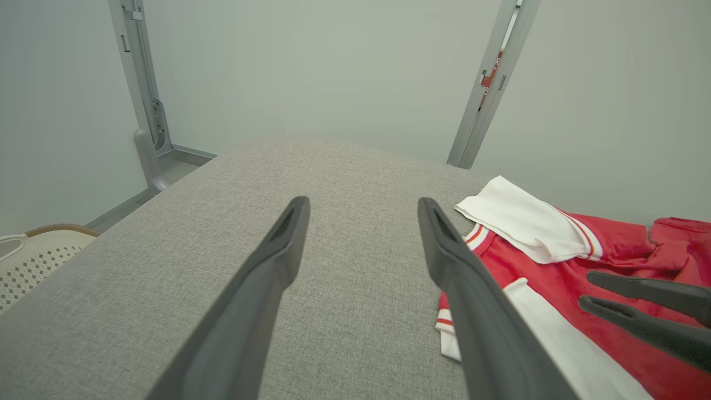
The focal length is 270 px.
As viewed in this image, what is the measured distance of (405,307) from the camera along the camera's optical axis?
22.1 cm

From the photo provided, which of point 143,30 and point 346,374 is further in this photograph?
point 143,30

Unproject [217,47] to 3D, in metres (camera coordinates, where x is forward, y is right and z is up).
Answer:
(0.778, -0.394, 0.414)

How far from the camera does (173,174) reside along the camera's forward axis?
954 millimetres

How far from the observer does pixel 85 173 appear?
57.1 centimetres

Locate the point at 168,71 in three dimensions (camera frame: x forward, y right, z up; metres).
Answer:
(0.847, -0.586, 0.375)

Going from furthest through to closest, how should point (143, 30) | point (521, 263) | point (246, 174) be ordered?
point (143, 30)
point (246, 174)
point (521, 263)

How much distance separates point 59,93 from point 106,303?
0.540m

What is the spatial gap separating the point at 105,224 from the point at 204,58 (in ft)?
1.732

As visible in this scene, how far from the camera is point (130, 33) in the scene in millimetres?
779

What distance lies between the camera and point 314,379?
0.176 meters

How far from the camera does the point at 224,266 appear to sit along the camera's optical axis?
0.772 ft

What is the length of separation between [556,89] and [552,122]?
0.082 m

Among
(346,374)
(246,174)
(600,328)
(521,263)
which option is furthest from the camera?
(246,174)

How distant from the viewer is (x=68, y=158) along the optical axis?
0.530 meters

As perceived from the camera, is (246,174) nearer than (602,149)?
Yes

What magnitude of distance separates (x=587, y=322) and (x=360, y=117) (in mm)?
676

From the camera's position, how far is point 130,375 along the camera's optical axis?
6.51 inches

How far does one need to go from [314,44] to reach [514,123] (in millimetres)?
564

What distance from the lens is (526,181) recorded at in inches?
29.61

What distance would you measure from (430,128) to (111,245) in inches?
27.94

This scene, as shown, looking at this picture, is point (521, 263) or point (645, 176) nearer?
point (521, 263)

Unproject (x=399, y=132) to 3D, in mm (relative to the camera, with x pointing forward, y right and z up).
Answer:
(782, 132, 166)
